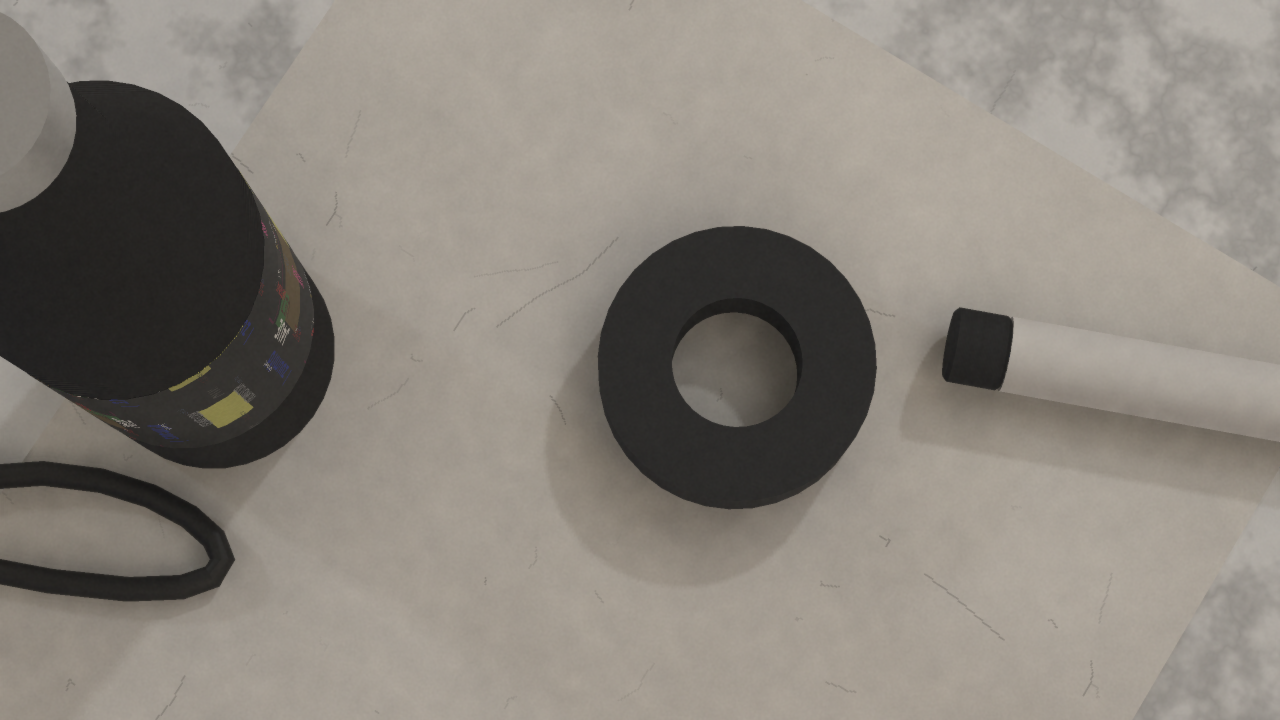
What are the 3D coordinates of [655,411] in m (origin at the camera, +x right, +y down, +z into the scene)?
(0.004, 0.013, 0.566)

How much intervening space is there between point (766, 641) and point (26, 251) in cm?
24.0

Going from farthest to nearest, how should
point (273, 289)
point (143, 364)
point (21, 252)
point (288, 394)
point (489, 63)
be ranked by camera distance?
1. point (489, 63)
2. point (288, 394)
3. point (273, 289)
4. point (143, 364)
5. point (21, 252)

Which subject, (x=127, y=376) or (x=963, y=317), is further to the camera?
(x=963, y=317)

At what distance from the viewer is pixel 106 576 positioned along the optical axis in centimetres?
57.3

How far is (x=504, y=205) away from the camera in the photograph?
59.4cm

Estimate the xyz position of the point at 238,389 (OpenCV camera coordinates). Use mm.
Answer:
(-87, 6, 504)

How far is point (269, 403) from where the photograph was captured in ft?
1.756

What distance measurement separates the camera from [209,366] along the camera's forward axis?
1.549 feet

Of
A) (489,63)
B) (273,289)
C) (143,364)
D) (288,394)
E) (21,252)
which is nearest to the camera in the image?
(21,252)

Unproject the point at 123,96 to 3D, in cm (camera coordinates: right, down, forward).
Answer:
(-9.7, -4.9, 43.7)

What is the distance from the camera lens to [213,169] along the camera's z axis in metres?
0.445

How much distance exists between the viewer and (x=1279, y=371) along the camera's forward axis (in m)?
0.571

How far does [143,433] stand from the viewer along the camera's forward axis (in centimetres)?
52.1

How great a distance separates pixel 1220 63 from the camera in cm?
60.2

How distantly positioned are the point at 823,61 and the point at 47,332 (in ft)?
0.796

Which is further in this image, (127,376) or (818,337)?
(818,337)

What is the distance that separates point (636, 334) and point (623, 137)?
58 mm

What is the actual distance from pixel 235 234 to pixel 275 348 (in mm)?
64

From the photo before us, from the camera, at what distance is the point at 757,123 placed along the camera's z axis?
598 mm

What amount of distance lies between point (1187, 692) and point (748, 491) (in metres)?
0.121
